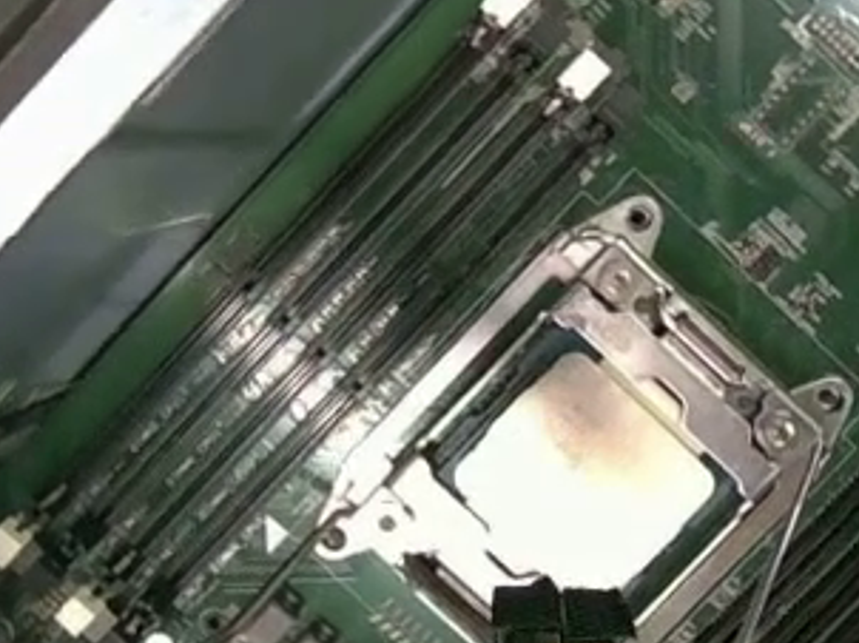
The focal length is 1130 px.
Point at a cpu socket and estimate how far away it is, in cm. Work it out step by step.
Position in the image: (593, 439)
Edges: (444, 616), (713, 325)
Apparent span = √((713 - 444)² + (616 - 325)²) = 396 px
Actual span ≈ 8.3 cm
Depth = focal length · actual span / apparent span = 1130 · 8.3 / 396 = 23.7 cm
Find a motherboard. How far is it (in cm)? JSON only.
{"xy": [752, 211], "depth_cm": 23.9}
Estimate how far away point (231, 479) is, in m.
0.242
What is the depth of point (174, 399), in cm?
24.0
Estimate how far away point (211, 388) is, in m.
0.240
